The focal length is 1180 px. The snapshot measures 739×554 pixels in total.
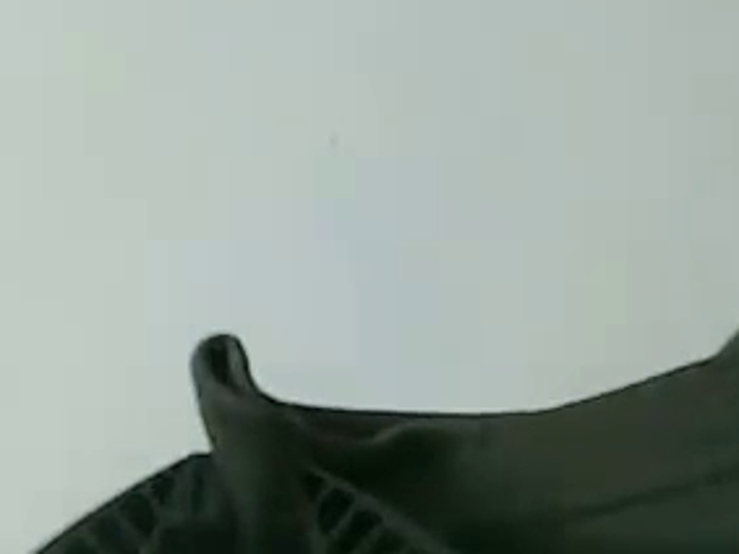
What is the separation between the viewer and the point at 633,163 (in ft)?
1.450

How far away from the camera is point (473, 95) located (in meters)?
0.453

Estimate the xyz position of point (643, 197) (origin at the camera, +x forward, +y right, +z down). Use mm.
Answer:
(441, 101, -29)

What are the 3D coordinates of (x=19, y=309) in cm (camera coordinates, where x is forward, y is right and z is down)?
(49.7, -14.9, 1.4)

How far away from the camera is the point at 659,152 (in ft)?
1.447

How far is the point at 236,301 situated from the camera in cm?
47.1

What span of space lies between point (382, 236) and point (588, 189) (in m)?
0.080

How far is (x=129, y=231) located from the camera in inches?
19.06

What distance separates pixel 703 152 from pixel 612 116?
0.116ft

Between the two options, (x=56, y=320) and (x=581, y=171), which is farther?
(x=56, y=320)

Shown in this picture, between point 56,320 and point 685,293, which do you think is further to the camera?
point 56,320

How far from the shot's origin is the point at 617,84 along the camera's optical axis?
17.48 inches

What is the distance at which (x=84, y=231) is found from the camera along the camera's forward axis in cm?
48.9

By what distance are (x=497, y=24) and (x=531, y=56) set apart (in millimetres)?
18

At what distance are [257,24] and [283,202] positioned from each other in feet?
0.239

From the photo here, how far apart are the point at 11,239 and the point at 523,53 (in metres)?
0.227

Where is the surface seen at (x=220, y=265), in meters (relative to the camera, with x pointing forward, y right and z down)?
(0.474, -0.060, -0.005)

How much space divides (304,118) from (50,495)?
0.191 metres

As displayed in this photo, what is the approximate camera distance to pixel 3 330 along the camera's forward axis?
49.8 centimetres

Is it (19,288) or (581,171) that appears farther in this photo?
(19,288)

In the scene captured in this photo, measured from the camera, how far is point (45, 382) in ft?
1.617
